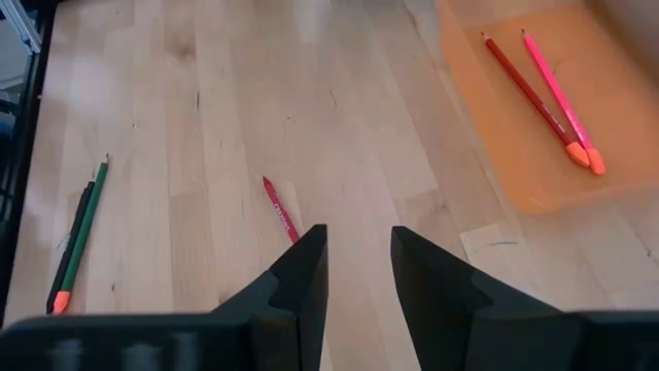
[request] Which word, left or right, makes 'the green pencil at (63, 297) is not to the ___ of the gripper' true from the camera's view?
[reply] right
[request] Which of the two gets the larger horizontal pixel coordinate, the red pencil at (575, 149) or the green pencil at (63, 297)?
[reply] the red pencil
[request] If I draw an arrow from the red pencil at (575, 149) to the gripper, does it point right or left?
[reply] left
